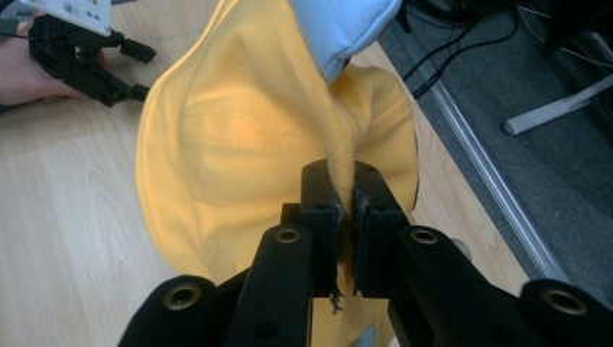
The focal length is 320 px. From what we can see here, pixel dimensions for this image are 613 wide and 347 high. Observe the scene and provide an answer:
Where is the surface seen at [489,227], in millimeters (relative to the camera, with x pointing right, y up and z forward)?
(271, -81, 463)

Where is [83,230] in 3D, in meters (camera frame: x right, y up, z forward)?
(-0.259, -0.067, 0.363)

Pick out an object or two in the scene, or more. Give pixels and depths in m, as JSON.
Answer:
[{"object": "soft yellow hat", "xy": [239, 145], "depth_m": 0.138}]

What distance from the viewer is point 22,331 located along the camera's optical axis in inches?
12.70

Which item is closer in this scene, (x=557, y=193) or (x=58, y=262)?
(x=58, y=262)

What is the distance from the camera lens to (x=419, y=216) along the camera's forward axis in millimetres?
448

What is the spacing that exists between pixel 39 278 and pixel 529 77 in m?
1.826

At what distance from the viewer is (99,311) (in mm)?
339

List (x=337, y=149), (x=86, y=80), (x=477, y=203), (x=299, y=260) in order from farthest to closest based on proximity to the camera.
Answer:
(x=477, y=203)
(x=86, y=80)
(x=337, y=149)
(x=299, y=260)

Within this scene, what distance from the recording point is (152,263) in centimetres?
36.3

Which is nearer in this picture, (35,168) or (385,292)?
(385,292)

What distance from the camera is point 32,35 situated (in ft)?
1.031

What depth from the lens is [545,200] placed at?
124.0cm

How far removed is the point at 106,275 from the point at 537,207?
1.427 meters

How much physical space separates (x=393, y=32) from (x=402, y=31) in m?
0.045

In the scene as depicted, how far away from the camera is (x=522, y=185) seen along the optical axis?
1.245 meters

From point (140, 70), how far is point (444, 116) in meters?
1.178

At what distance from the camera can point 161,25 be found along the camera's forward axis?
1.578ft
